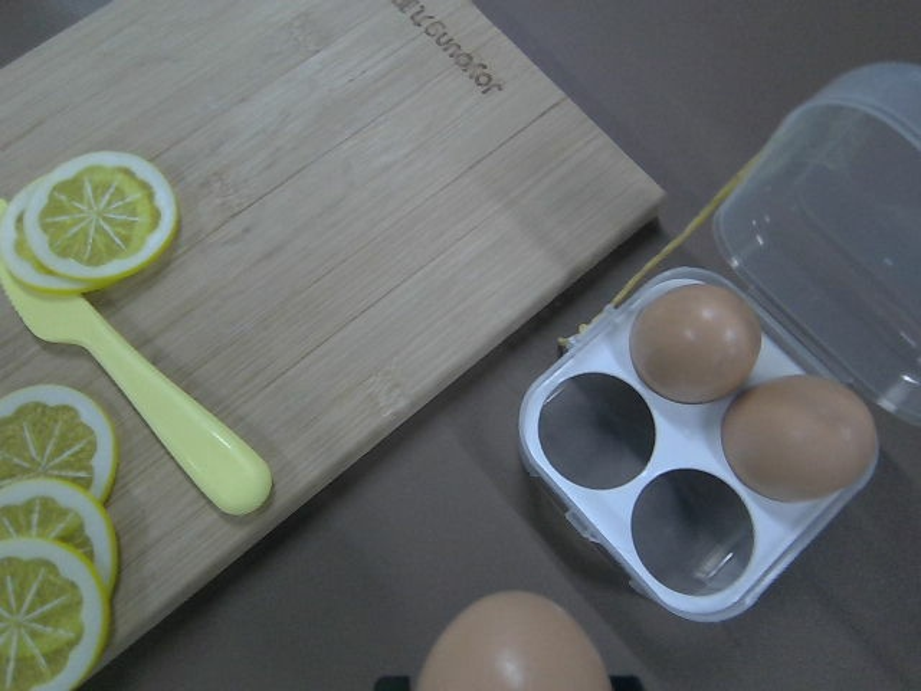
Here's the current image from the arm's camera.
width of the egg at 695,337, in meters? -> 0.044
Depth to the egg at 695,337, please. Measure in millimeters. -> 228
